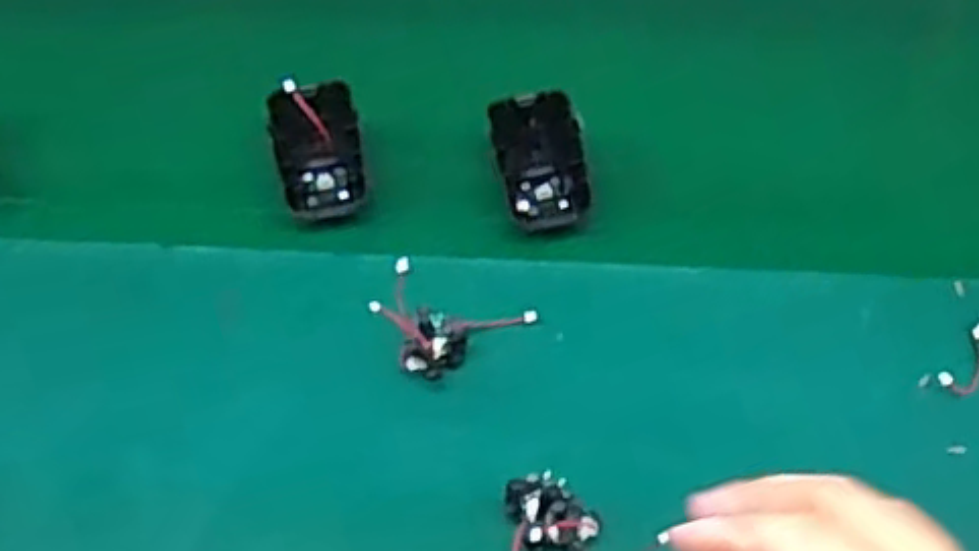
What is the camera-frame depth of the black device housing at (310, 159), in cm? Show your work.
Edge pixels: (291, 78), (312, 223)
Real size across the view: about 7.3 cm
Size in the image = sqrt((312 - 291)^2 + (223 - 78)^2) = 147 px
Focal length: about 1160 px
Depth = focal length * real size / size in the image = 1160 * 7.3 / 147 = 57.6 cm
